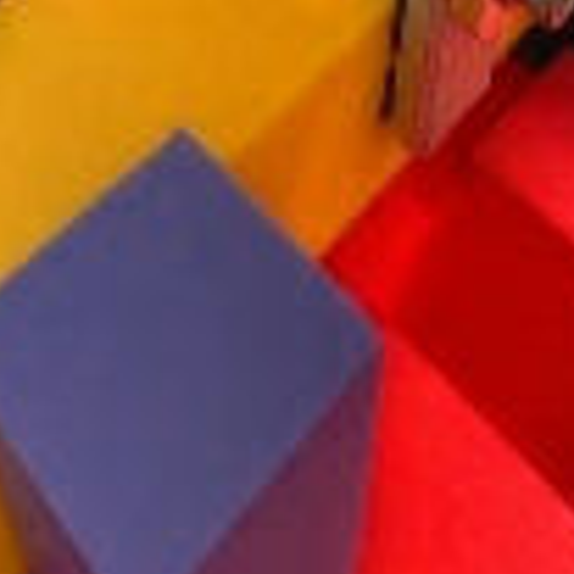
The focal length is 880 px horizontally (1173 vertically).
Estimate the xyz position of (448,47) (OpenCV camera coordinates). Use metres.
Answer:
(0.022, -0.025, 0.120)

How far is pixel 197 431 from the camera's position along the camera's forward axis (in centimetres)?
7.8

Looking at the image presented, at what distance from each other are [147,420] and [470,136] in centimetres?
12.2

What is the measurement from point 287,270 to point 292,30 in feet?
0.129

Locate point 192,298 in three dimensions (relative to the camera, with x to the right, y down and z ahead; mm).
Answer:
(-9, 1, 85)

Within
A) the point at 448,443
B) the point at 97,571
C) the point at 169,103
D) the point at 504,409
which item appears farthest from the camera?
the point at 504,409

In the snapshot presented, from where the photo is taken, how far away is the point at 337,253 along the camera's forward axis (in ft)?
0.558

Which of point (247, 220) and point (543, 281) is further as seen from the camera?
point (543, 281)

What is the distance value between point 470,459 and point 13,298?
3.15 inches

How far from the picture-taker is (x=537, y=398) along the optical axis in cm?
18.4

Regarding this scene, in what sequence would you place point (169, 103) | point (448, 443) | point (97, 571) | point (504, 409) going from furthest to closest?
1. point (504, 409)
2. point (448, 443)
3. point (169, 103)
4. point (97, 571)

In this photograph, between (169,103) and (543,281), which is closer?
(169,103)

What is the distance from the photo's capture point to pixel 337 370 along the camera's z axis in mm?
81

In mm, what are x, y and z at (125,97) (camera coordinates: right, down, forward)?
(-21, -18, 110)

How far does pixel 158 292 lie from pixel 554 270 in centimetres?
10.2

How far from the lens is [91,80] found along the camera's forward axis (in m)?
0.111

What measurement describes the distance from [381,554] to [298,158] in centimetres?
4.6

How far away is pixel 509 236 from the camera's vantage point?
170 millimetres

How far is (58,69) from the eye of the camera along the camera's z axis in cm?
11.2

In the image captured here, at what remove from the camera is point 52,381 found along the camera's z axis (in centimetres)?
8.1

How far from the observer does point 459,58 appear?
0.124 m

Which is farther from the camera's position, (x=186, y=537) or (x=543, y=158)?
(x=543, y=158)

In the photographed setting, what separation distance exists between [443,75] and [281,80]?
0.083 ft
